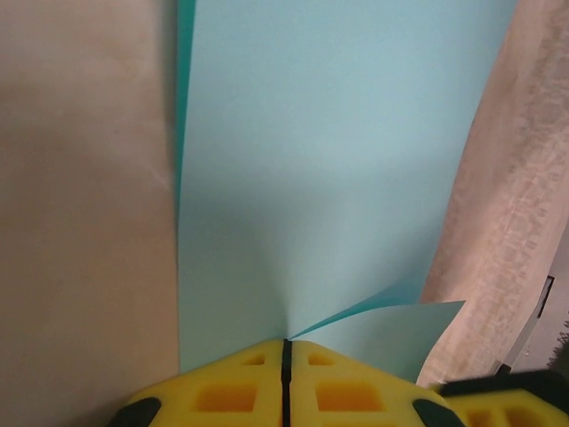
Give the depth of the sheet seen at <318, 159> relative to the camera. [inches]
approx. 3.2 in
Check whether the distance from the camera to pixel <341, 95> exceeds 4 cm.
yes
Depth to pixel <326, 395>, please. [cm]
approx. 7.1 cm
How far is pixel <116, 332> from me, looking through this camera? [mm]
approx. 60 mm
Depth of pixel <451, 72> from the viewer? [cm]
approx. 11.1 cm
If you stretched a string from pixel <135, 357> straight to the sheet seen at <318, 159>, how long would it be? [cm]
approx. 5.1 cm
